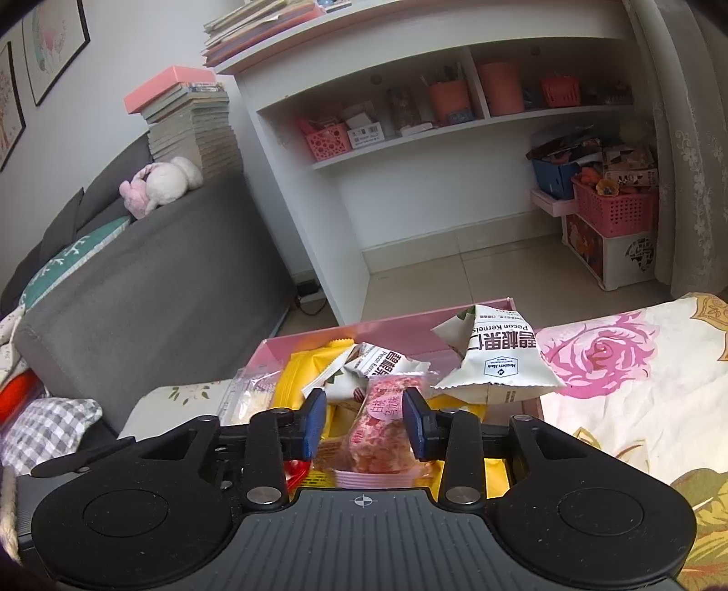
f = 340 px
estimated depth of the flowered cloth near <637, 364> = 21.0 centimetres
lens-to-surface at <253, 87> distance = 53.7 centimetres
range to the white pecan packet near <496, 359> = 17.4 centimetres
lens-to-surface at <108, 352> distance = 45.8 centimetres
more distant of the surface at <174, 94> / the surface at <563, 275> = The surface at <563, 275>
